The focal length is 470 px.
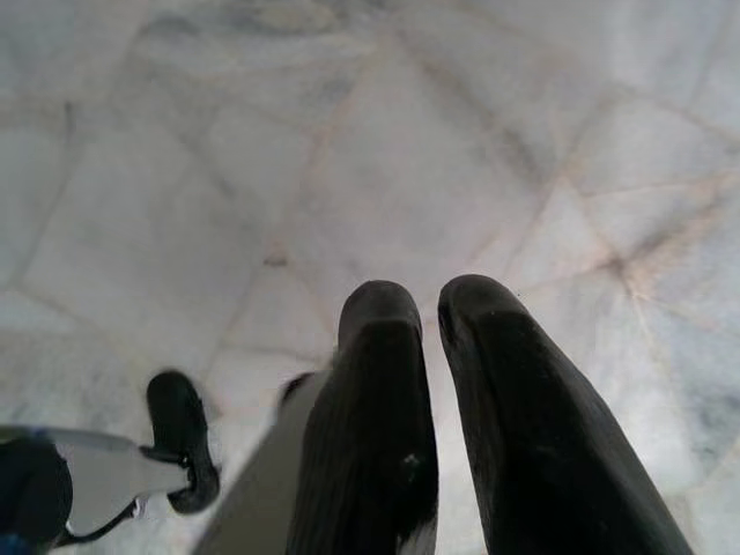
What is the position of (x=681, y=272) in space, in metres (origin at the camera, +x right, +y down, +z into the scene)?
(0.420, -0.001, 0.624)

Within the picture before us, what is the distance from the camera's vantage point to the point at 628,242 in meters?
0.62

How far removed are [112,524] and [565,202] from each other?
618mm

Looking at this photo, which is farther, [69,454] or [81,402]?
[81,402]

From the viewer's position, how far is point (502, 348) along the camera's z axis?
0.07 metres

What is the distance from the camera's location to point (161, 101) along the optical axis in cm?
65.6

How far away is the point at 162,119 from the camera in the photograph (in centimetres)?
65.5

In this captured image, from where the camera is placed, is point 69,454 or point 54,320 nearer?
point 69,454

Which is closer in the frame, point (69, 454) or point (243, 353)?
point (69, 454)

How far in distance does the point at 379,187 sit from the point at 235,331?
0.917 feet

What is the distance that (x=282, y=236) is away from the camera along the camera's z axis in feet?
2.10

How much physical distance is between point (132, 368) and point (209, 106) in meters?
0.38

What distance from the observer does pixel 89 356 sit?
0.65 m

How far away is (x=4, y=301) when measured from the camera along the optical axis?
66.4cm

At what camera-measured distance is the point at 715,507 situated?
62.5cm

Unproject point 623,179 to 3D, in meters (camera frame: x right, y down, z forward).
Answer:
(0.343, -0.126, 0.626)

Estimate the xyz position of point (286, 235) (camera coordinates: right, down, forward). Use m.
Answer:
(-0.114, -0.052, 0.641)

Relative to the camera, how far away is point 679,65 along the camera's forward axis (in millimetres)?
626

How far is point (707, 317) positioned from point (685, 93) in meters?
0.30

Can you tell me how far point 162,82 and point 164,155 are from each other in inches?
4.10

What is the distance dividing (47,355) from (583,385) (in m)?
0.77
